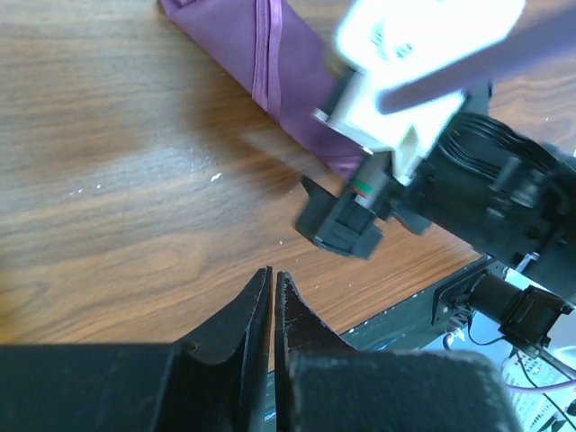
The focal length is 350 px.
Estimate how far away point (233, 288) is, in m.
0.296
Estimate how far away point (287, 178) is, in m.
0.281
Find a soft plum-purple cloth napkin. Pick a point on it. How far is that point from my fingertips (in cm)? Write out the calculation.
Where the fingertips would meet: pixel (274, 276), depth: about 14.8 cm
Soft plum-purple cloth napkin: pixel (258, 40), depth: about 19.8 cm
Forward = object depth - fingertip depth = 19.8 - 14.8 = 5.0 cm
Right of the fingertips: about -1.2 cm
Down from the fingertips: about -12.6 cm
Straight-line distance = sqrt(forward^2 + right^2 + down^2) = sqrt(5.0^2 + (-1.2)^2 + (-12.6)^2) = 13.6 cm
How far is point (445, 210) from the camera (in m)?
0.172
